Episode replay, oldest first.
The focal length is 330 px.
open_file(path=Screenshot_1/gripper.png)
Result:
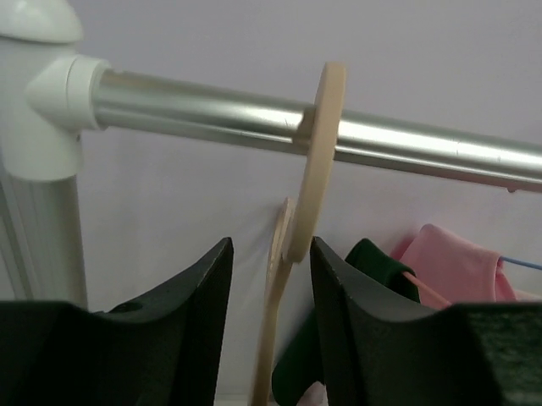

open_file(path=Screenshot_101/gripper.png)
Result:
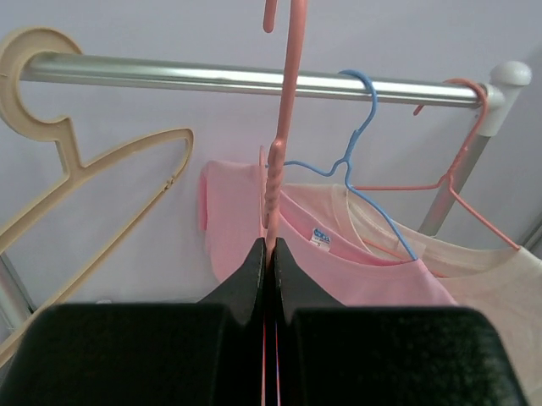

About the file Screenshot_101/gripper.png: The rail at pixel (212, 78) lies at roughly 0.247 meters from the camera.
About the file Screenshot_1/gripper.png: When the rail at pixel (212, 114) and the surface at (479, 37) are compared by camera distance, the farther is the surface at (479, 37).
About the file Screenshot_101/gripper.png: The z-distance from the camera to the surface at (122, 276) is 0.673 meters.
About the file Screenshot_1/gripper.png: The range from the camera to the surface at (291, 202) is 0.389 meters.
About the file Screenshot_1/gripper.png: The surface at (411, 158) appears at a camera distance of 0.128 meters.
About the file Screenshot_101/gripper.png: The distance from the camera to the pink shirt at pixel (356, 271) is 0.348 meters.
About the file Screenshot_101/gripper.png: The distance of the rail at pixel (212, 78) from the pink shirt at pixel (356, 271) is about 0.234 meters.
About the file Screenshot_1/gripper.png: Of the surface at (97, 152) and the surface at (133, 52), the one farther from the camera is the surface at (97, 152).
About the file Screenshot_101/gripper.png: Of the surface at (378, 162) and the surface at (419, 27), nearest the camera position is the surface at (419, 27).
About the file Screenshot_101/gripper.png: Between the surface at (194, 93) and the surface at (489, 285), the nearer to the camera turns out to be the surface at (489, 285).
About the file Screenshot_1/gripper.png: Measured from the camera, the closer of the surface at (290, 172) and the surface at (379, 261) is the surface at (379, 261).
